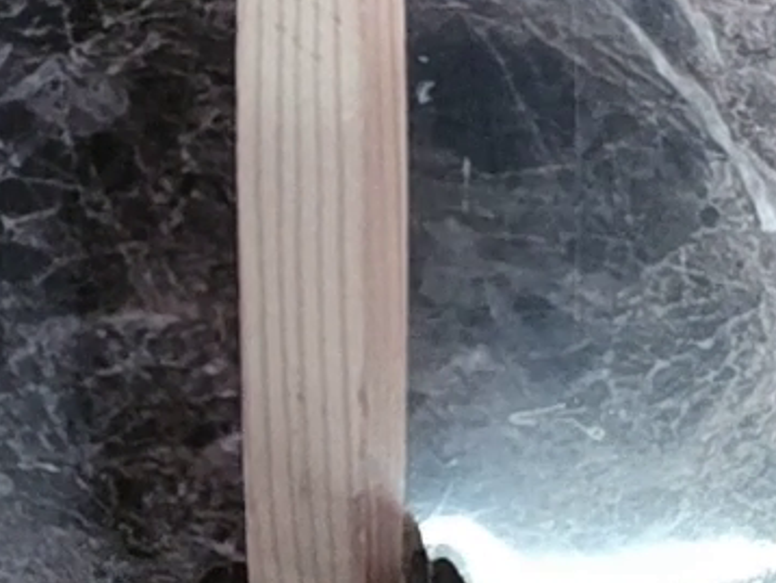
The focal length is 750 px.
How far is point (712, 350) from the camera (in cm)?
10.2
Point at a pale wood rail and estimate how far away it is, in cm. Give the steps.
Position in the image: (321, 111)
Opposite edges: (239, 197), (408, 197)
Span in pixels = 408 - 239 = 169 px
Actual span ~ 2.3 cm
Depth = focal length * actual span / span in pixels = 750 * 2.3 / 169 = 10.2 cm
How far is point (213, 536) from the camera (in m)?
0.10
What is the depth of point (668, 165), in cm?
10.1
